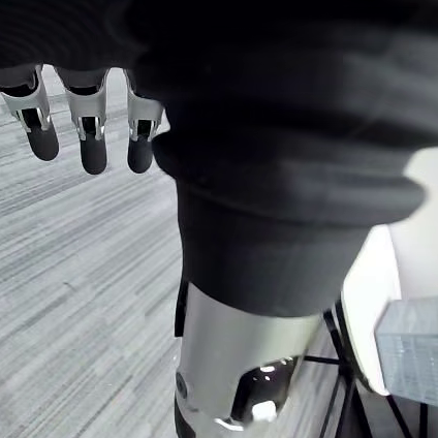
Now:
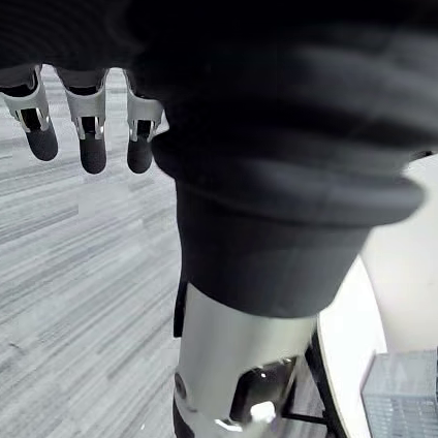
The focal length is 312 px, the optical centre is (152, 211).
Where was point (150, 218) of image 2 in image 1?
hidden
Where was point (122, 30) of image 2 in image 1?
on the gripper
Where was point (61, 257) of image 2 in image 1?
[102, 209]
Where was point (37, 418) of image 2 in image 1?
[91, 344]
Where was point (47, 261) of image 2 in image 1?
[90, 213]
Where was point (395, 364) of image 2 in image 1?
[408, 308]
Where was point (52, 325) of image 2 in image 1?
[98, 268]
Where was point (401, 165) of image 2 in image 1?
on the gripper
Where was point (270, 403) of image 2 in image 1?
on the gripper
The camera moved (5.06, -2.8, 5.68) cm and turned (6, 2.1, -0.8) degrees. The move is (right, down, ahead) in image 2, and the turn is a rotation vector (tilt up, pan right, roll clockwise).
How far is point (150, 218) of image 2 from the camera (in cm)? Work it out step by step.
Same point in image 1: hidden, so can't triangulate
Depth by eye ~ 90.1 cm
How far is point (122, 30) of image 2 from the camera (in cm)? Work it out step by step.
Same point in image 1: it moves with the camera, so can't triangulate
Depth by eye ~ 5.9 cm
